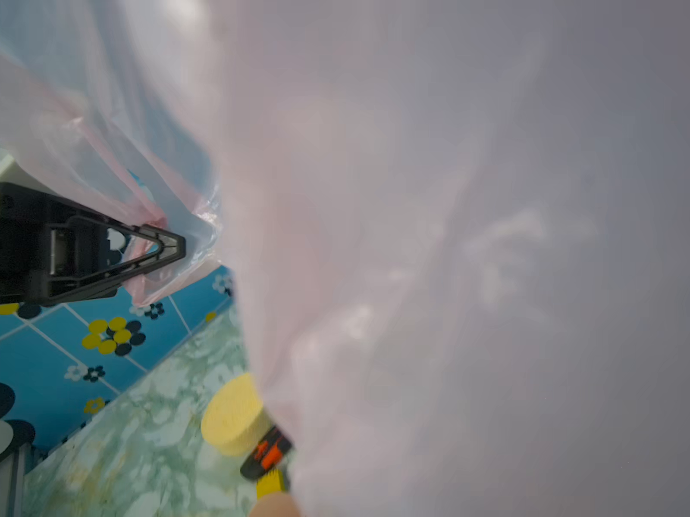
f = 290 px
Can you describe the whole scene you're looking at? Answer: A translucent, pinkish-white plastic bag covers most of your view, and a black gripper finger is against part of it at the left. Behind it is a blue tiled wall with yellow, black and white flowers. On a green and white marbled surface below are a round yellow item, a black and orange object and part of another yellow object.
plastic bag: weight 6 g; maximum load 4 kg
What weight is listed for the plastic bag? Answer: 6 g
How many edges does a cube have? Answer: Twelve edges
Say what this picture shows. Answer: A pale pinkish plastic bag fills most of the view, with a black gripper finger at the left and a few small objects on a green marbled surface below.
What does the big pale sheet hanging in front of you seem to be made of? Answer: It seems to be made of thin, translucent plastic, like a bag.
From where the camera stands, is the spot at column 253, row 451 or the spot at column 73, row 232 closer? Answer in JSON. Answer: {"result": "spot at column 73, row 232"}
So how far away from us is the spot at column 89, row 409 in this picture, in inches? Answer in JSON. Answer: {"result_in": 25.4}
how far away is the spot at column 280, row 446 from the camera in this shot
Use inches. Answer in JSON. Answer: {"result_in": 15.4}
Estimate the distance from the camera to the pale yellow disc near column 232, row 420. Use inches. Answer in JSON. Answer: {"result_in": 16.7}
